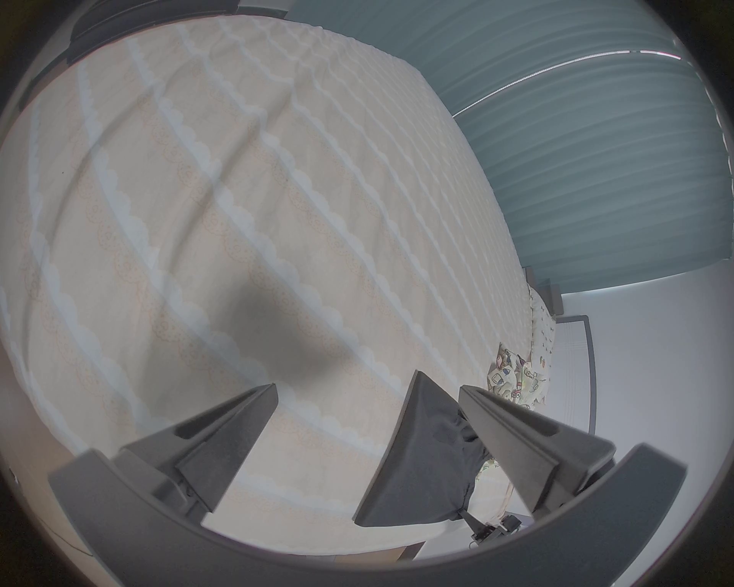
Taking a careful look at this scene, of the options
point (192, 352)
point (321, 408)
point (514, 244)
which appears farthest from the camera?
point (514, 244)

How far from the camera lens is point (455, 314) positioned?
1.115 feet

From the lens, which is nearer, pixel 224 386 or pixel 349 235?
pixel 224 386

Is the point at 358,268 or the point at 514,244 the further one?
the point at 514,244

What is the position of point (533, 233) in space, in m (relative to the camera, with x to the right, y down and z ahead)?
(1.281, -0.456, 1.202)

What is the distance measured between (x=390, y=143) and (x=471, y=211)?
0.35 meters

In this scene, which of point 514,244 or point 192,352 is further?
point 514,244

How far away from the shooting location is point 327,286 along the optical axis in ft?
0.60

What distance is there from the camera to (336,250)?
0.636ft

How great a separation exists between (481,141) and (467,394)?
1534 mm

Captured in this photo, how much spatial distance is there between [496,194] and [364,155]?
1413 millimetres

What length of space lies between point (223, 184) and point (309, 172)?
88 millimetres

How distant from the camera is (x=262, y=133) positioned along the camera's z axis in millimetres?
151

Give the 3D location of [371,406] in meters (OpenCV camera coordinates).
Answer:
(0.006, 0.120, 0.194)

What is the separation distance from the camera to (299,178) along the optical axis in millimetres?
175

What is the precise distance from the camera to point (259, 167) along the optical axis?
149 mm

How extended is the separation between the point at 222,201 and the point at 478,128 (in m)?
1.50

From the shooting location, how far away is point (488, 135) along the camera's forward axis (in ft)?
3.02

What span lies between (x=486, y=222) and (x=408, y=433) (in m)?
0.70

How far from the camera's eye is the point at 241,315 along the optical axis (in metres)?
0.13

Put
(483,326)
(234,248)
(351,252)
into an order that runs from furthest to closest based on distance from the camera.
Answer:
(483,326) → (351,252) → (234,248)

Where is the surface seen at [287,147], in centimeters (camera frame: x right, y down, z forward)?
(-8.0, -15.1, 16.9)

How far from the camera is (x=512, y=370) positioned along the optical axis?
411 mm
